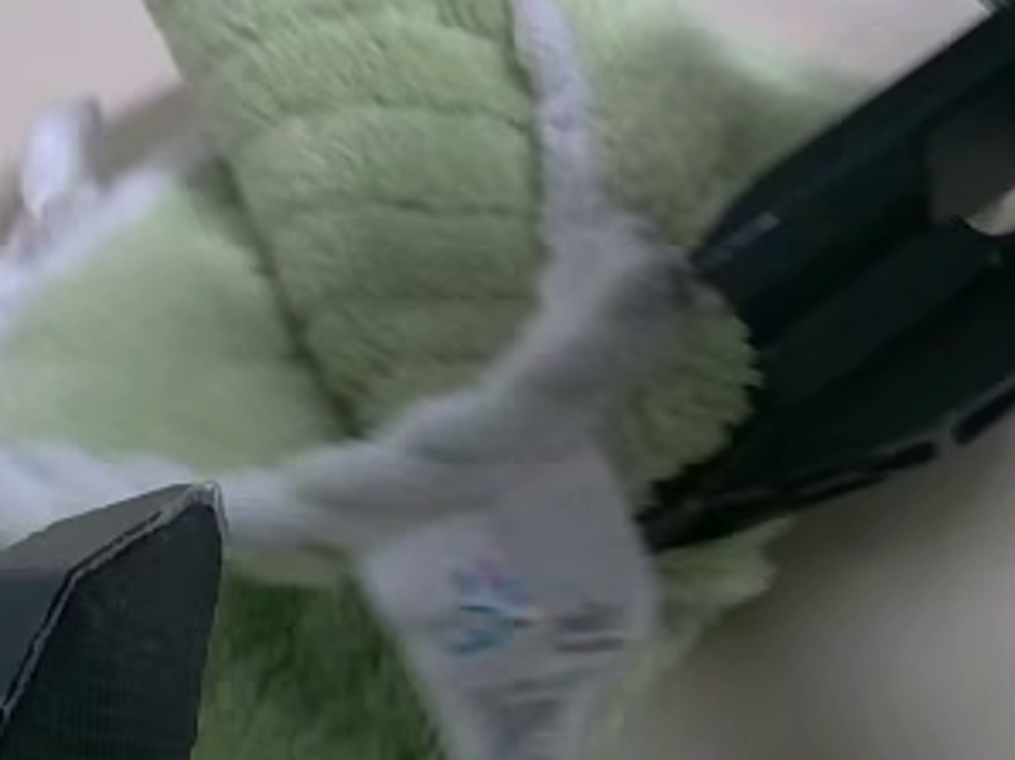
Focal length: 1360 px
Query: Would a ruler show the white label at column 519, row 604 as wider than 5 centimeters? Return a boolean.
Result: False
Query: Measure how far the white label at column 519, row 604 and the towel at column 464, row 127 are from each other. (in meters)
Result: My estimate is 0.059 meters.
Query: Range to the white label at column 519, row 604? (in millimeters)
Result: The white label at column 519, row 604 sits about 130 millimeters away.
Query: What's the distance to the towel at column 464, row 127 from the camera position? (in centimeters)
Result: The camera is 15.7 centimeters from the towel at column 464, row 127.
